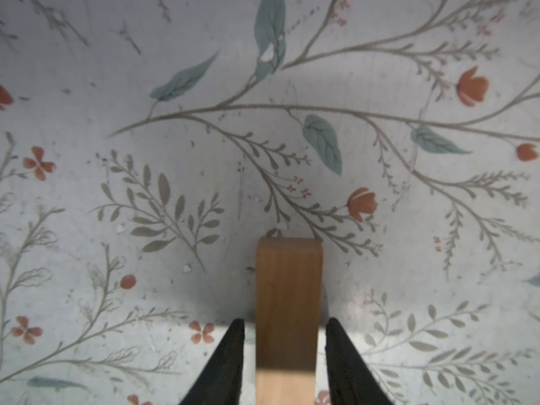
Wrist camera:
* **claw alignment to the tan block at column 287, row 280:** right 0.00 meters and up 0.03 meters
